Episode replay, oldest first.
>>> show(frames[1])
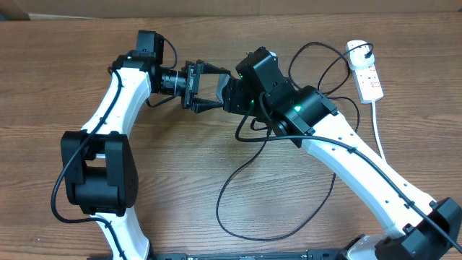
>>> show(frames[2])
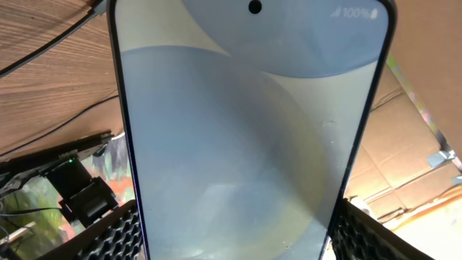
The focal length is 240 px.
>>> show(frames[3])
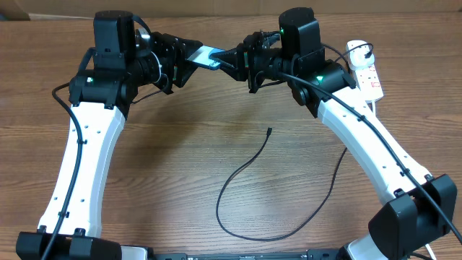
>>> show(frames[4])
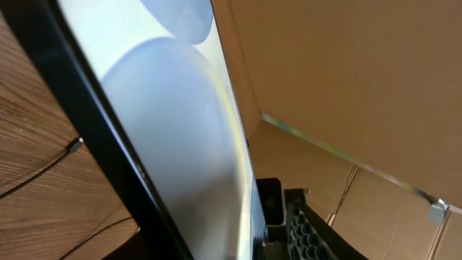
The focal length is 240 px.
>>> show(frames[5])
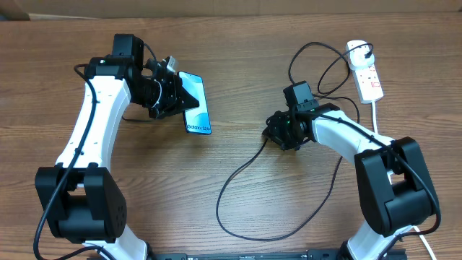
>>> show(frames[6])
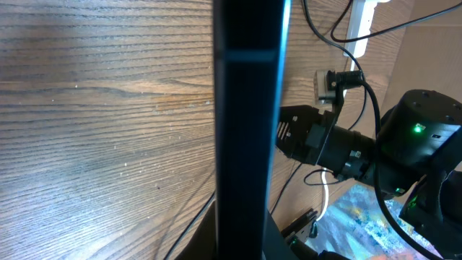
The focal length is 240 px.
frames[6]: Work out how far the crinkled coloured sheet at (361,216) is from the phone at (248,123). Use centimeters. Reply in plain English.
The distance separating the crinkled coloured sheet at (361,216) and the phone at (248,123) is roughly 112.4 cm.
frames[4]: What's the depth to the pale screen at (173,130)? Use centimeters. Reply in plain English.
From the lens, the pale screen at (173,130) is about 5.8 cm away.
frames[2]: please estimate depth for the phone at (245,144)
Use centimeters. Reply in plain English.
Along the camera's viewing axis, the phone at (245,144) is 7.7 cm out.
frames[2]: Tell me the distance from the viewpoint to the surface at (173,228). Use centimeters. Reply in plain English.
The range from the camera to the surface at (173,228) is 9.1 cm.
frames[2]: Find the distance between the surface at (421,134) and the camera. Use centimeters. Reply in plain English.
The image puts the surface at (421,134) at a depth of 84.4 cm.
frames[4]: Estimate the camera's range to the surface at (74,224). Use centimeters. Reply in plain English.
The surface at (74,224) is at a depth of 42.3 cm.
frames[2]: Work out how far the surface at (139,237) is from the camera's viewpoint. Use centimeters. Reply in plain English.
The surface at (139,237) sits 9.4 cm from the camera.
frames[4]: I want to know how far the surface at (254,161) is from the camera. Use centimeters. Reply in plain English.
As far as I can tell, the surface at (254,161) is 103.9 cm from the camera.
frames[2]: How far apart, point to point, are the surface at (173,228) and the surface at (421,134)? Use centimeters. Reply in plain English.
The vector from the surface at (173,228) to the surface at (421,134) has a length of 103.8 cm.
